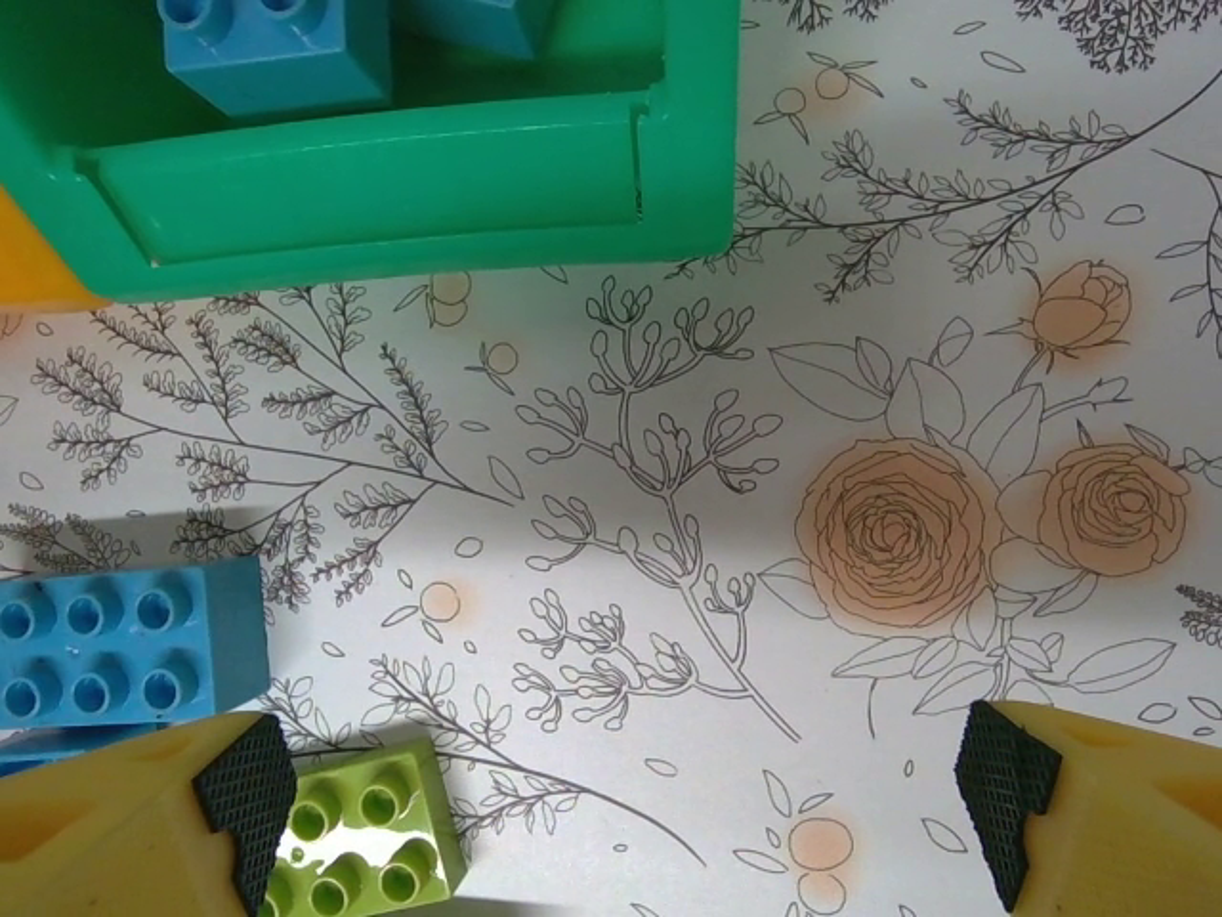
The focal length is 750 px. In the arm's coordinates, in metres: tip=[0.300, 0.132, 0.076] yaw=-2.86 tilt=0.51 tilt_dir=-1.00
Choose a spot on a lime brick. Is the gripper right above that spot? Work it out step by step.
Lime brick: pixel (363, 851)
Spot straight below the gripper: (670, 642)
Gap right in the image ~ -0.065 m
Gap up in the image ~ -0.044 m
Image right, in the arm's axes = (cos(yaw), sin(yaw)) = (cos(-2.86), sin(-2.86)) = (-0.961, -0.278)
Image up, in the arm's axes = (-sin(yaw), cos(yaw)) = (0.278, -0.961)
Move = gap right * image right + gap up * image up = -0.065 * (-0.961, -0.278) + (-0.044) * (0.278, -0.961) = (0.050, 0.060) m
Target = tip + move = (0.300, 0.132) + (0.050, 0.060) = (0.350, 0.192) m
Distance to move = sqrt(0.050**2 + 0.060**2) = 0.078 m
Lined up (within 0.02 m)? 0.078 >= 0.02, so no
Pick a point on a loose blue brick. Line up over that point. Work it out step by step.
Loose blue brick: pixel (125, 640)
Spot straight below the gripper: (670, 642)
Gap right in the image ~ -0.111 m
Gap up in the image ~ 0.002 m
Image right, in the arm's axes = (cos(yaw), sin(yaw)) = (cos(-2.86), sin(-2.86)) = (-0.961, -0.278)
Image up, in the arm's axes = (-sin(yaw), cos(yaw)) = (0.278, -0.961)
Move = gap right * image right + gap up * image up = -0.111 * (-0.961, -0.278) + 0.002 * (0.278, -0.961) = (0.107, 0.029) m
Target = tip + move = (0.300, 0.132) + (0.107, 0.029) = (0.407, 0.161) m
Distance to move = sqrt(0.107**2 + 0.029**2) = 0.111 m
Lined up before the move (within 0.02 m)? 0.111 >= 0.02, so no
